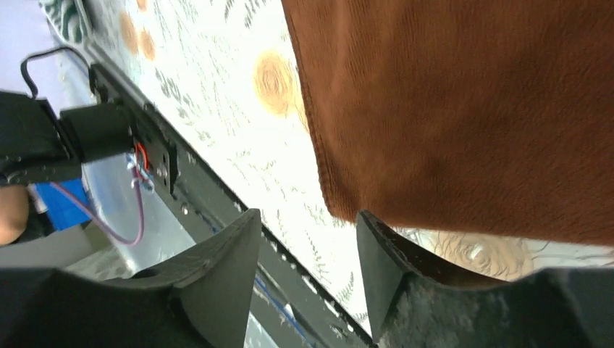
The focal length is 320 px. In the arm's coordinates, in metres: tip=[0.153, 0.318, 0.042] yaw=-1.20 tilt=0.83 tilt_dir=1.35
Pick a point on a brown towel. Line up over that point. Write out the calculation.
Brown towel: pixel (459, 87)
Spot straight below the gripper: (353, 187)
Error right in the picture ≈ 0.046 m
Error up in the picture ≈ 0.060 m
Picture right, in the arm's axes = (cos(yaw), sin(yaw)) = (cos(-1.20), sin(-1.20)) = (0.362, -0.932)
Picture up, in the arm's axes = (-sin(yaw), cos(yaw)) = (0.932, 0.362)
Move = error right × picture right + error up × picture up = 0.046 × (0.362, -0.932) + 0.060 × (0.932, 0.362) = (0.073, -0.021) m
New position = tip + move = (0.153, 0.318) + (0.073, -0.021) = (0.226, 0.297) m
Distance to move = √(0.073² + (-0.021)²) = 0.076 m
Lined up before moving (within 0.02 m)? 0.076 ≥ 0.02, so no
